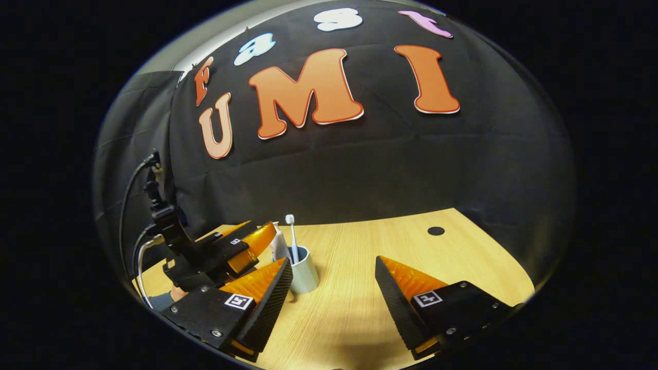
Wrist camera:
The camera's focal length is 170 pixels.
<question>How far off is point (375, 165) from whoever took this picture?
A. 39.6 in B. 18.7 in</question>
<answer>B</answer>
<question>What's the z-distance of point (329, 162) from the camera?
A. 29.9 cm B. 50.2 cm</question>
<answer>B</answer>
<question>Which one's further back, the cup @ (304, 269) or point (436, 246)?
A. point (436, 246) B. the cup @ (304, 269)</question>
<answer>A</answer>
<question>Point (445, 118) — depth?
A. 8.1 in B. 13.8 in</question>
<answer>B</answer>
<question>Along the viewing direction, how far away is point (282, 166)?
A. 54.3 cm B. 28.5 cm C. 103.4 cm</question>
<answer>A</answer>
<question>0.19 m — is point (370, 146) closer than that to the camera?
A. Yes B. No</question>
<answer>B</answer>
